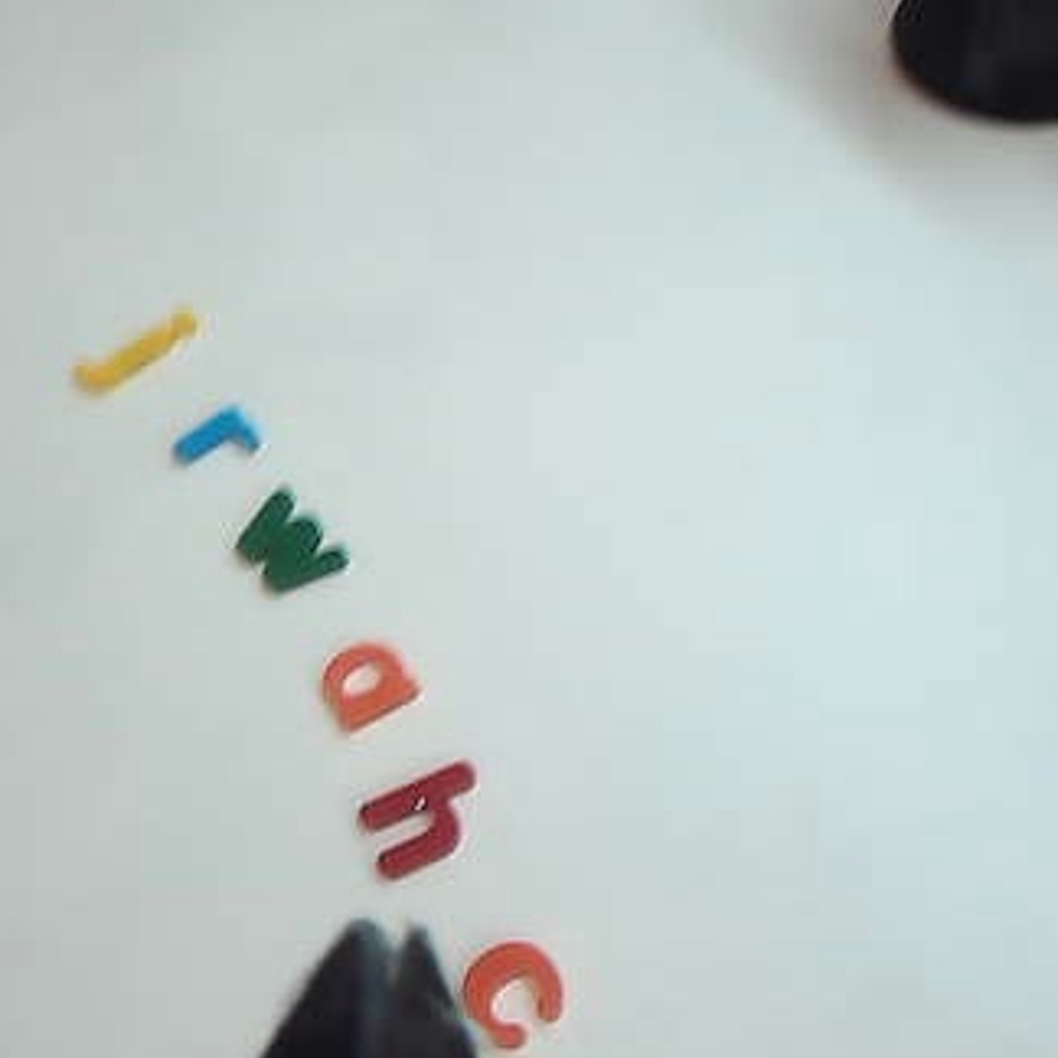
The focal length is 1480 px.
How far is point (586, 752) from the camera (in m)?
0.395
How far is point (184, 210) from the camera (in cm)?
52.0
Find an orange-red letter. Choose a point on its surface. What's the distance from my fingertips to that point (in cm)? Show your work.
Where the fingertips would meet: pixel (386, 965), depth ≈ 9.6 cm
Orange-red letter: pixel (357, 703), depth ≈ 40.5 cm
Forward = object depth − fingertip depth = 40.5 − 9.6 = 30.9 cm
Right of the fingertips ≈ -3.7 cm
Down from the fingertips ≈ 4.9 cm
Distance = √(forward² + right² + down²) = √(30.9² + (-3.7)² + 4.9²) = 31.5 cm
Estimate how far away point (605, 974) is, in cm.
36.2
